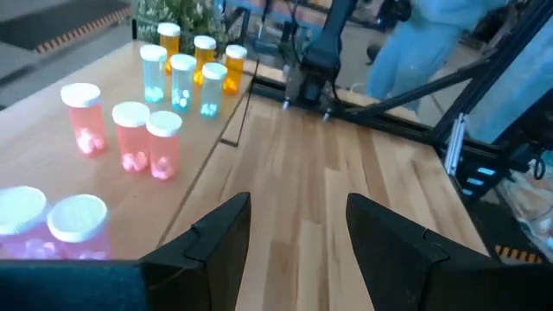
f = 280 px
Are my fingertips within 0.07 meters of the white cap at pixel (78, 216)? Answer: nope
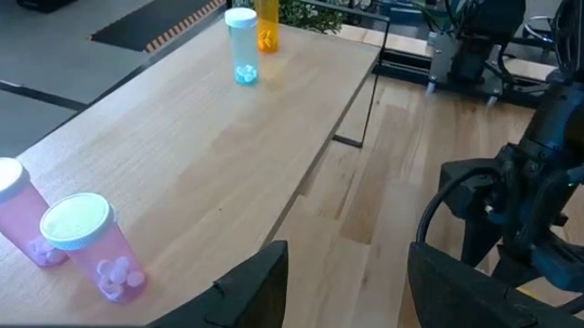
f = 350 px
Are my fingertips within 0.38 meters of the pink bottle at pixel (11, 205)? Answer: yep
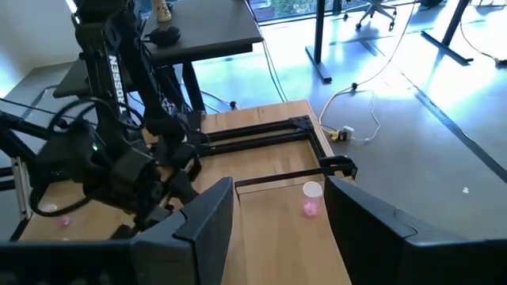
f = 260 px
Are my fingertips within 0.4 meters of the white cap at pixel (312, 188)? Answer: yep
